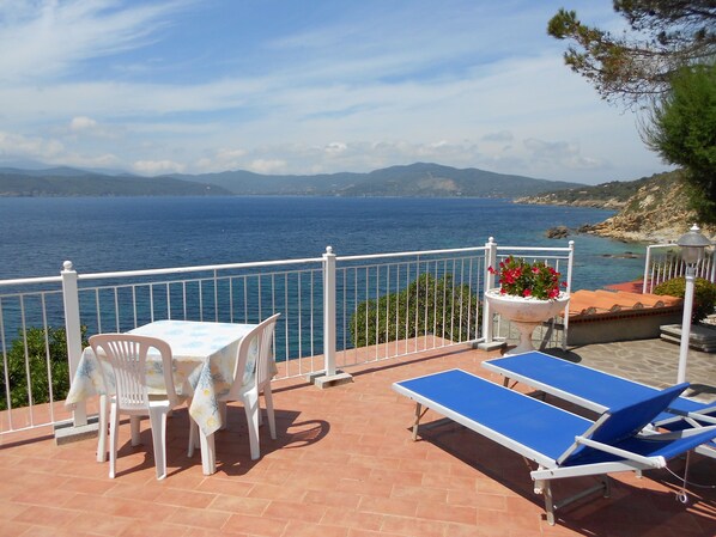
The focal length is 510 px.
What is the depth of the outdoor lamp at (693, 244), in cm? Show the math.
Opposite edges: (682, 259), (706, 236)
Physical size ≈ 27.0 cm
Size in the image = sqrt((706 - 682)^2 + (259 - 236)^2) = 33 px
Depth = focal length * physical size / size in the image = 510 * 27.0 / 33 = 417.3 cm
